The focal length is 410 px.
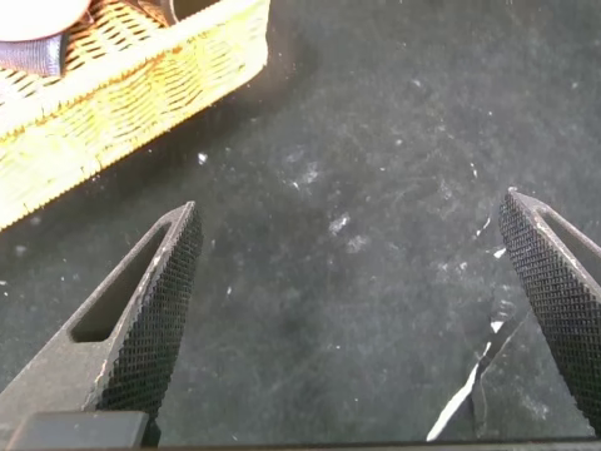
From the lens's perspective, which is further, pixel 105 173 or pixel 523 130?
pixel 523 130

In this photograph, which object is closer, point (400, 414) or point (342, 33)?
point (400, 414)

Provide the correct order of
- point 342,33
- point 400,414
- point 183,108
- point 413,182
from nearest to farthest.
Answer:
point 400,414 → point 183,108 → point 413,182 → point 342,33

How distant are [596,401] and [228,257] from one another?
0.177 meters

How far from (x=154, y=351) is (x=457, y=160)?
238mm

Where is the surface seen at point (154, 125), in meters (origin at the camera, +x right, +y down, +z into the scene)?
(-0.082, -0.056, 0.231)

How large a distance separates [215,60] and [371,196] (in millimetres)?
119

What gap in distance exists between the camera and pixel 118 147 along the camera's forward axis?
0.733ft

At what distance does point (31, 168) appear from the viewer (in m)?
0.191

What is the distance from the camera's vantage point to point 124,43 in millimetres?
244

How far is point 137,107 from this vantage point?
0.686 ft

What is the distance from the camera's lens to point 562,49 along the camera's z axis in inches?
12.69

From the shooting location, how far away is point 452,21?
31.0 centimetres

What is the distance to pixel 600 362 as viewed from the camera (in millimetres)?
76

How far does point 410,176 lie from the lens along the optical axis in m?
0.260

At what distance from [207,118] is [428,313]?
0.176 m

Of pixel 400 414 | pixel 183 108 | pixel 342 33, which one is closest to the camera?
pixel 400 414

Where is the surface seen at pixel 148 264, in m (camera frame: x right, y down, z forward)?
(-0.035, 0.009, 0.096)

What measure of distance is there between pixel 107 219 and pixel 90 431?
0.583 ft

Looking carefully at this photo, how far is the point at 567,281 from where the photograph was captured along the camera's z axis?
3.37 inches

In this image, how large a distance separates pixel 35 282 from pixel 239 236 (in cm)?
10.2

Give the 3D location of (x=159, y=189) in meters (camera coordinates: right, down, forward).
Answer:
(-0.078, -0.020, 0.230)

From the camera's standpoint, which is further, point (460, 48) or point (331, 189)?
point (460, 48)
